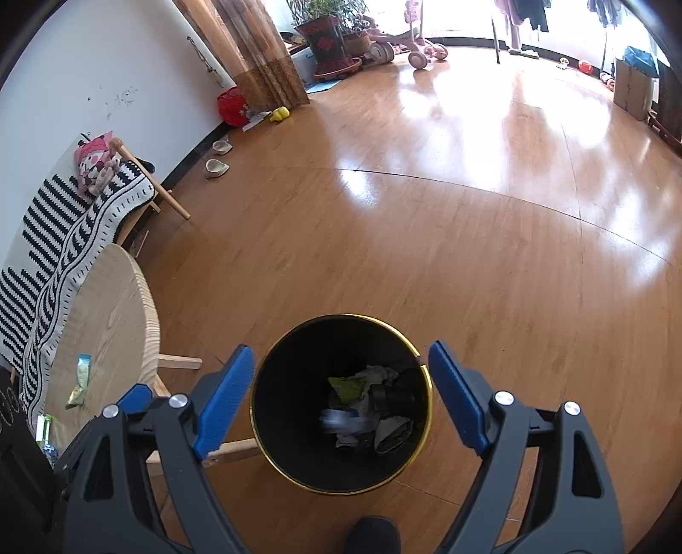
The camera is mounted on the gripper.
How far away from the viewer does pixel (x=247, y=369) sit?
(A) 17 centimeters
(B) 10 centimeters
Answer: B
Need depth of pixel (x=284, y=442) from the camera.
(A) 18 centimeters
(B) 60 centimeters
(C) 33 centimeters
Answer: C
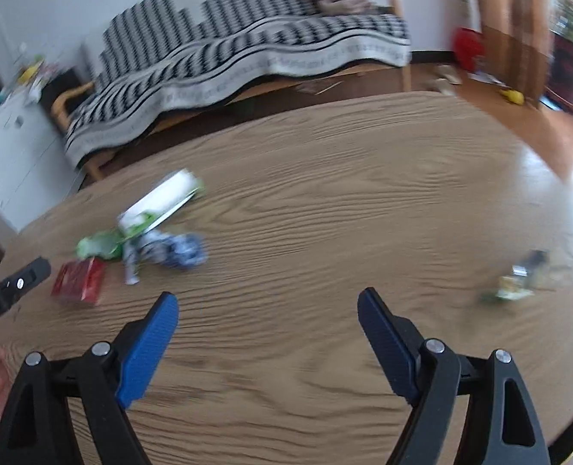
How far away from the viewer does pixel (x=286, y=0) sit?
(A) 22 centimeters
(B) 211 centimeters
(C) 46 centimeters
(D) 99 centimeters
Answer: D
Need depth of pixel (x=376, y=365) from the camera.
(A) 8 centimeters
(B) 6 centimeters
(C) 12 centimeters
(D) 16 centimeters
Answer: D
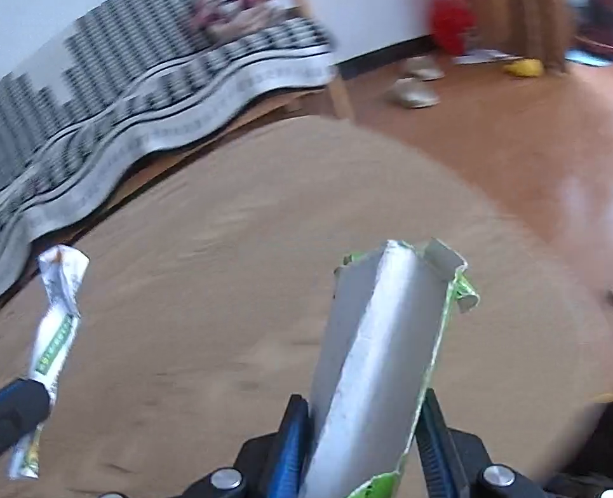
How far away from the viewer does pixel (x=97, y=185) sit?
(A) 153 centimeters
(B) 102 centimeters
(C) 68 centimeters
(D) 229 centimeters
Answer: B
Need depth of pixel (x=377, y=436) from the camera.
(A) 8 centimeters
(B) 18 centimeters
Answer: A
